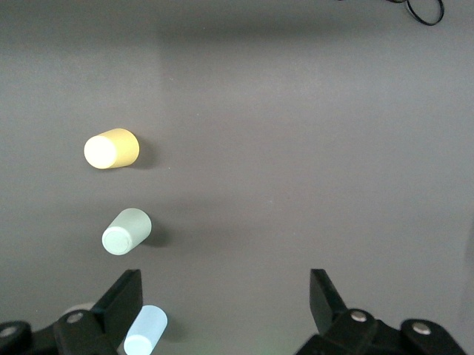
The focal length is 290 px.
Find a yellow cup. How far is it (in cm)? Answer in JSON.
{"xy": [114, 148], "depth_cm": 48.8}
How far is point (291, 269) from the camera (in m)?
0.623
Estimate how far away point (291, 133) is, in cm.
56.2
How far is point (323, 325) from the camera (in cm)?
12.8
